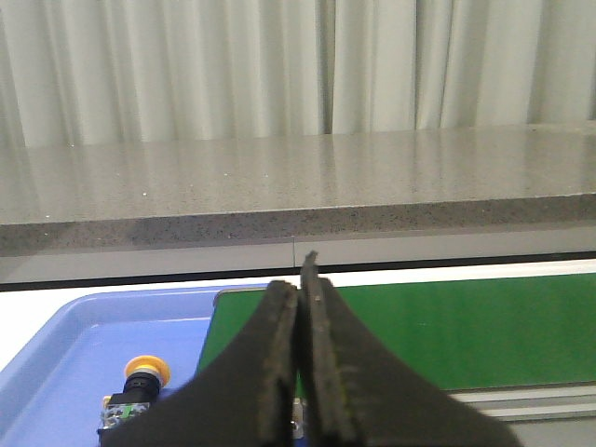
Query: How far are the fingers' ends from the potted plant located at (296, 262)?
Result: I can't tell, because I don't see any potted plant.
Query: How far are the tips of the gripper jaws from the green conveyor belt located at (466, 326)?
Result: 30 centimetres
